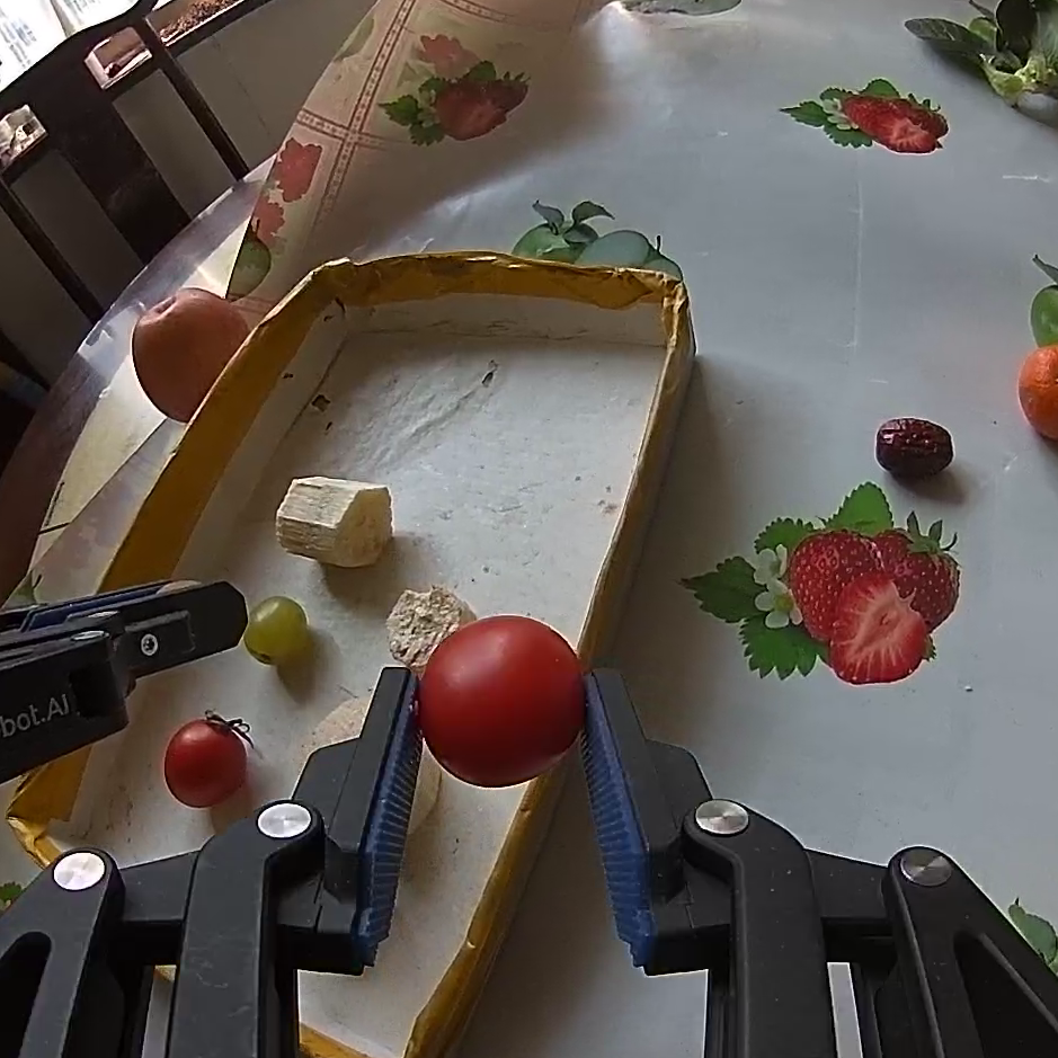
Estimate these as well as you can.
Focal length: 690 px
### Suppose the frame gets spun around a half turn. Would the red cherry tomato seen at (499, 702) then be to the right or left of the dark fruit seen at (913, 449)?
right

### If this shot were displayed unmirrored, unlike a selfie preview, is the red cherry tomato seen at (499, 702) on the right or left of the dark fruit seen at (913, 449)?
left

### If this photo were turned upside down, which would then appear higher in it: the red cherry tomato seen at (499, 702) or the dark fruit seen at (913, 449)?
the red cherry tomato

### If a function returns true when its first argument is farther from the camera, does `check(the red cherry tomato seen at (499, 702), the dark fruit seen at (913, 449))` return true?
no

